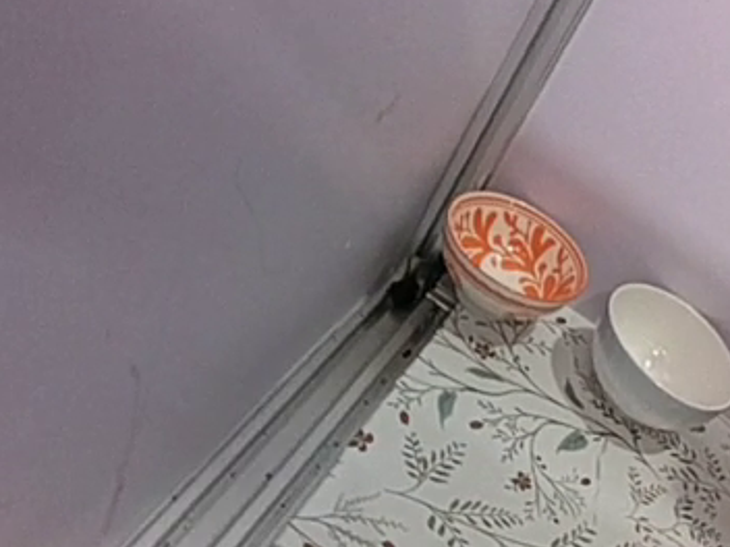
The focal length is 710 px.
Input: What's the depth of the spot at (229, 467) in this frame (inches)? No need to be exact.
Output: 16 in
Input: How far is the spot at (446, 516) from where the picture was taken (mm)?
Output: 385 mm
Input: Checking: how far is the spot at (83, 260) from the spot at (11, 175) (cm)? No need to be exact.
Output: 5 cm
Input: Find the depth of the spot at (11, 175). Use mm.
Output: 139 mm
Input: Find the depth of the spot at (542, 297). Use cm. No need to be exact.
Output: 51 cm
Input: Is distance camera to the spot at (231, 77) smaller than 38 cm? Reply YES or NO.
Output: YES
